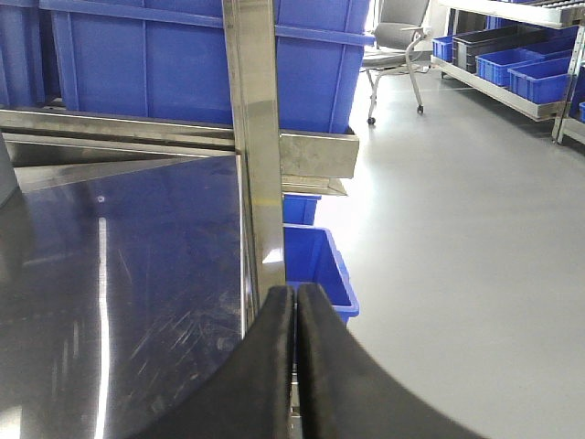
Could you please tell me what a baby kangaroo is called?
A joey
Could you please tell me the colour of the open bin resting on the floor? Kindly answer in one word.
Blue
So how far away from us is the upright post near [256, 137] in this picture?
0.64 meters
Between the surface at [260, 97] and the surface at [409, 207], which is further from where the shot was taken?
the surface at [409, 207]
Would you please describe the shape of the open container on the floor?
It is a rectangular, box-like shape with an open top.
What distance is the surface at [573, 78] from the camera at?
2.68 meters
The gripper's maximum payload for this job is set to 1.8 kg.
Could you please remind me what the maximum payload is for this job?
The maximum payload for this job is 1.8 kg.
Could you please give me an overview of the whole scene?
The view shows an indoor area with a smooth grey floor and a metal frame with a dark, glossy surface on the left. Several bins can be seen on racks and on the floor, and a chair stands in the background. A dark, blurry object pokes up from the bottom edge, close to the camera.
